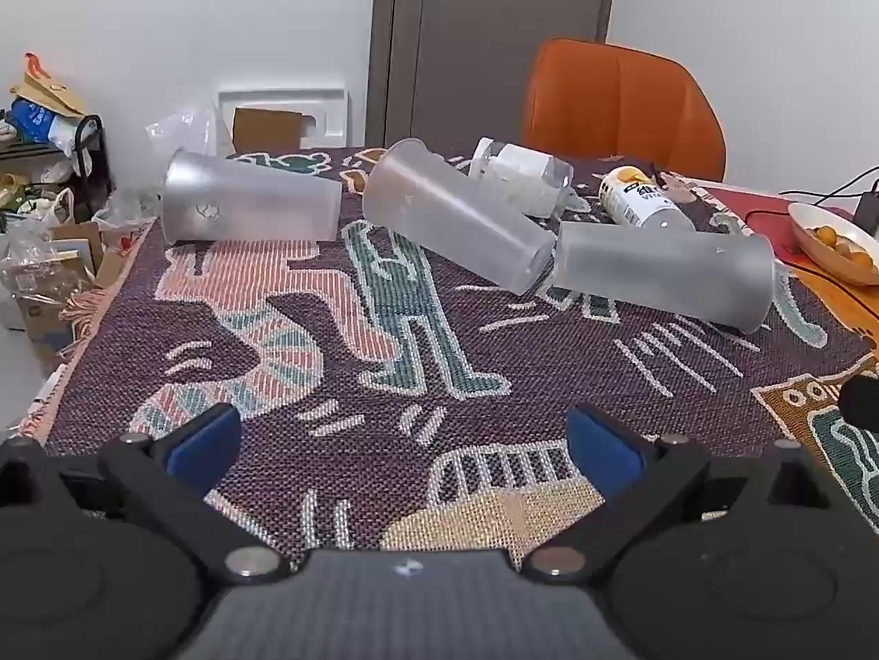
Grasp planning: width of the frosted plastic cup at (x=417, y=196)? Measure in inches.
I'd estimate 2.5 in.
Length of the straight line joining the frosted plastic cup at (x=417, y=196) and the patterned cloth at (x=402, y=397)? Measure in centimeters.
approx 17.7 cm
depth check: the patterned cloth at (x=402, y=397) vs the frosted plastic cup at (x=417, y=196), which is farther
the frosted plastic cup
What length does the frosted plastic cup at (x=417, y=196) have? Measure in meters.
Around 0.158 m, longest side.
